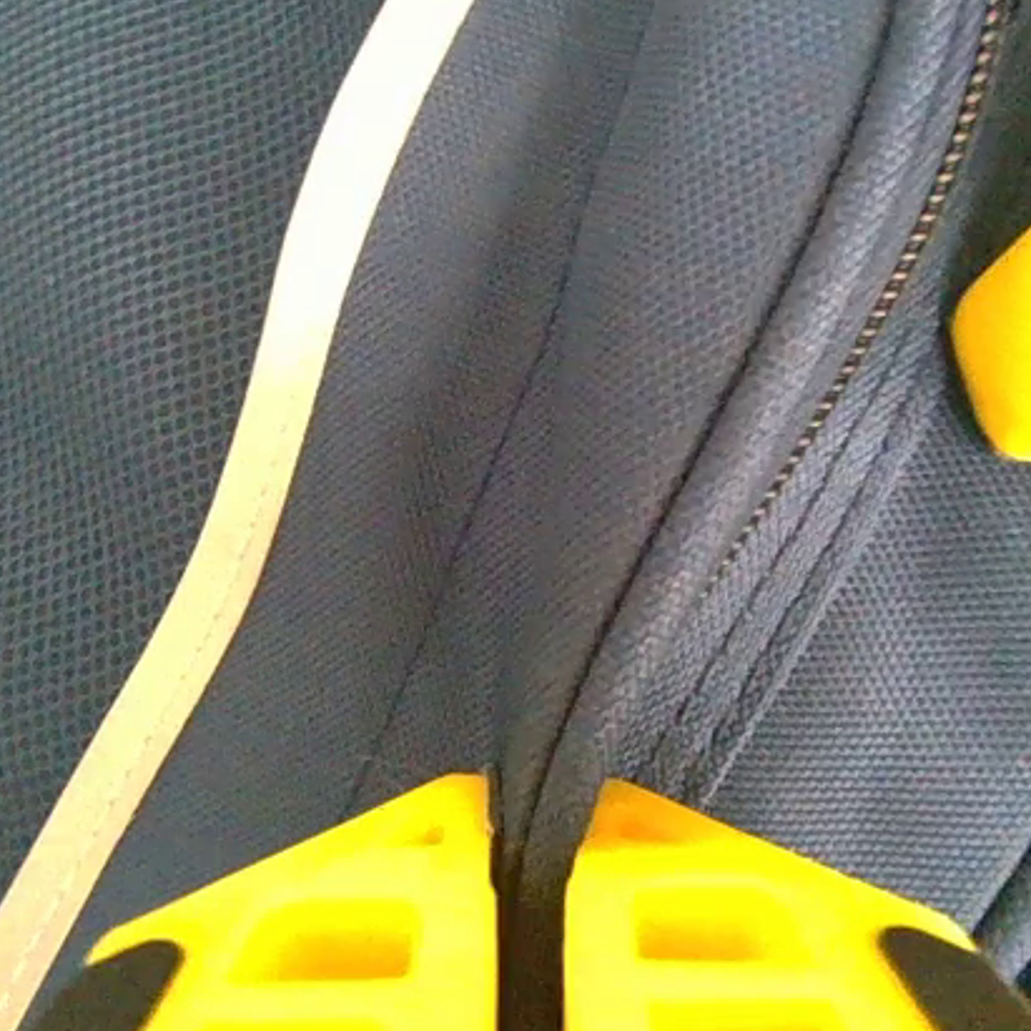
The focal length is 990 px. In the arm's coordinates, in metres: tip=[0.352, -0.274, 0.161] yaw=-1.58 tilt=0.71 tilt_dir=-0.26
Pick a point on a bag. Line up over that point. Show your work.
Bag: pixel (650, 505)
Spot straight below the gripper: (532, 832)
Offset right in the picture ≈ 0.006 m
Offset up in the picture ≈ 0.027 m
Picture right, in the arm's axes = (cos(yaw), sin(yaw)) = (cos(-1.58), sin(-1.58)) = (-0.009, -1.000)
Picture up, in the arm's axes = (-sin(yaw), cos(yaw)) = (1.000, -0.009)
Move = offset right · picture right + offset up · picture up = 0.006 · (-0.009, -1.000) + 0.027 · (1.000, -0.009) = (0.027, -0.006) m
Goal = tip + move = (0.352, -0.274) + (0.027, -0.006) = (0.379, -0.280) m
Distance to move = √(0.027² + (-0.006)²) = 0.028 m
Lined up already (within 0.02 m)? 0.028 ≥ 0.02, so no
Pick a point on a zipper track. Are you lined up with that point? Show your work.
Zipper track: pixel (819, 422)
Spot straight below the gripper: (532, 832)
Offset right in the picture ≈ 0.020 m
Offset up in the picture ≈ 0.034 m
Picture right, in the arm's axes = (cos(yaw), sin(yaw)) = (cos(-1.58), sin(-1.58)) = (-0.009, -1.000)
Picture up, in the arm's axes = (-sin(yaw), cos(yaw)) = (1.000, -0.009)
Move = offset right · picture right + offset up · picture up = 0.020 · (-0.009, -1.000) + 0.034 · (1.000, -0.009) = (0.034, -0.020) m
Goal = tip + move = (0.352, -0.274) + (0.034, -0.020) = (0.386, -0.294) m
Distance to move = √(0.034² + (-0.020)²) = 0.039 m
Lined up (within 0.02 m)? 0.039 ≥ 0.02, so no
